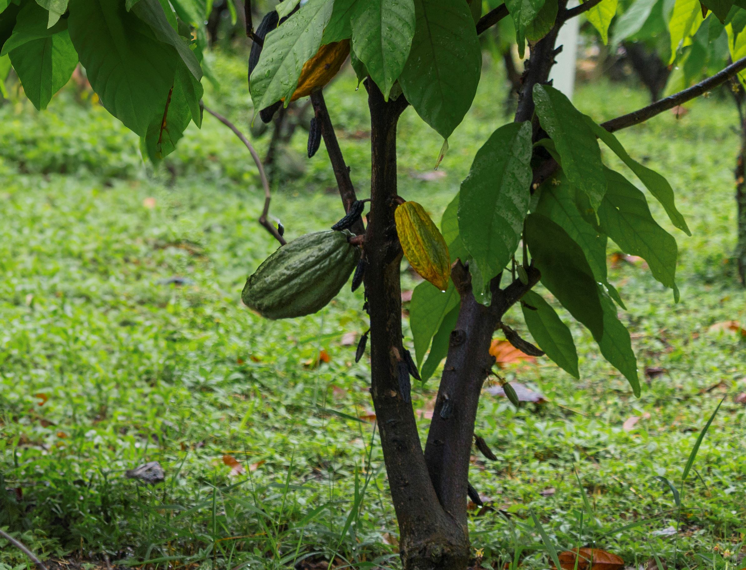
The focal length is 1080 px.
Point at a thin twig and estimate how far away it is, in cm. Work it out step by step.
Position in the image: (261, 175)
Opposite edges: (203, 104), (283, 245)
Size in the image = √((283 − 203)² + (245 − 104)²) = 162 px
Physical size ≈ 27.5 cm
Depth = focal length × physical size / size in the image = 1080 × 27.5 / 162 = 183.3 cm
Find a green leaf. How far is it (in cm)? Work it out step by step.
Position in the image: (497, 198)
Opposite edges: (483, 279), (513, 122)
Size in the image = √((513 − 483)² + (279 − 122)²) = 160 px
Physical size ≈ 21.0 cm
Depth = focal length × physical size / size in the image = 1080 × 21.0 / 160 = 141.8 cm
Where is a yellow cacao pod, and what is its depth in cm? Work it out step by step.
Position in the image: (423, 244)
Opposite edges: (403, 204), (445, 289)
Size in the image = √((445 − 403)² + (289 − 204)²) = 95 px
Physical size ≈ 13.2 cm
Depth = focal length × physical size / size in the image = 1080 × 13.2 / 95 = 150.1 cm
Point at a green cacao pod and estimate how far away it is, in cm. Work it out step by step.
Position in the image: (300, 276)
Opposite edges: (248, 306), (353, 246)
Size in the image = √((353 − 248)² + (306 − 246)²) = 121 px
Physical size ≈ 17.7 cm
Depth = focal length × physical size / size in the image = 1080 × 17.7 / 121 = 158.0 cm
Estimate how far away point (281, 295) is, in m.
1.599
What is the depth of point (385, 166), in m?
1.546
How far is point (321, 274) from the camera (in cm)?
156.8
